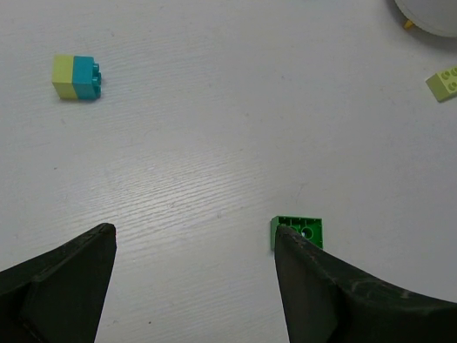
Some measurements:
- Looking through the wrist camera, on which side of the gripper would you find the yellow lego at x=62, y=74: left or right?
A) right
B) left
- B
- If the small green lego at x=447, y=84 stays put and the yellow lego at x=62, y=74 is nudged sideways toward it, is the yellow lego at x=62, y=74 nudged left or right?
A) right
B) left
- A
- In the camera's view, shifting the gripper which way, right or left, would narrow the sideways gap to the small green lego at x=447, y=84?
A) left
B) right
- B
